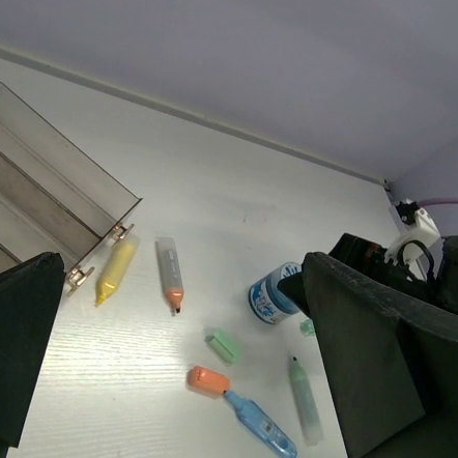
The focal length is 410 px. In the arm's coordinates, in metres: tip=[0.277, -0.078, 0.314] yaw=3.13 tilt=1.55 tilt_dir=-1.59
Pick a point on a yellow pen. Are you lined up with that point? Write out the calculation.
Yellow pen: at (124, 250)
Spot straight below the gripper: (27, 417)
Error right in the picture: about 0.067 m
Error up in the picture: about 0.193 m
Picture right, in the arm's axes = (cos(yaw), sin(yaw)) = (cos(3.13), sin(3.13)) = (-1.000, 0.012)
Picture up, in the arm's axes = (-sin(yaw), cos(yaw)) = (-0.012, -1.000)
Move = error right * picture right + error up * picture up = 0.067 * (-1.000, 0.012) + 0.193 * (-0.012, -1.000) = (-0.069, -0.192) m
Target = tip + move = (0.277, -0.078) + (-0.069, -0.192) = (0.208, -0.270) m
Distance to move = sqrt((-0.069)^2 + (-0.192)^2) = 0.204 m
Lined up (within 0.02 m)? 0.204 >= 0.02, so no
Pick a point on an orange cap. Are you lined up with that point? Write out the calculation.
Orange cap: at (202, 379)
Spot straight below the gripper: (27, 417)
Error right in the picture: about 0.174 m
Error up in the picture: about 0.053 m
Picture right, in the arm's axes = (cos(yaw), sin(yaw)) = (cos(3.13), sin(3.13)) = (-1.000, 0.012)
Picture up, in the arm's axes = (-sin(yaw), cos(yaw)) = (-0.012, -1.000)
Move = error right * picture right + error up * picture up = 0.174 * (-1.000, 0.012) + 0.053 * (-0.012, -1.000) = (-0.175, -0.051) m
Target = tip + move = (0.277, -0.078) + (-0.175, -0.051) = (0.102, -0.129) m
Distance to move = sqrt((-0.175)^2 + (-0.051)^2) = 0.182 m
Lined up (within 0.02 m)? 0.182 >= 0.02, so no
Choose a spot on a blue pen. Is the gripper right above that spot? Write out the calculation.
Blue pen: at (251, 416)
Spot straight below the gripper: (27, 417)
Error right in the picture: about 0.241 m
Error up in the picture: about 0.023 m
Picture right, in the arm's axes = (cos(yaw), sin(yaw)) = (cos(3.13), sin(3.13)) = (-1.000, 0.012)
Picture up, in the arm's axes = (-sin(yaw), cos(yaw)) = (-0.012, -1.000)
Move = error right * picture right + error up * picture up = 0.241 * (-1.000, 0.012) + 0.023 * (-0.012, -1.000) = (-0.241, -0.020) m
Target = tip + move = (0.277, -0.078) + (-0.241, -0.020) = (0.036, -0.098) m
Distance to move = sqrt((-0.241)^2 + (-0.020)^2) = 0.242 m
Lined up (within 0.02 m)? 0.242 >= 0.02, so no
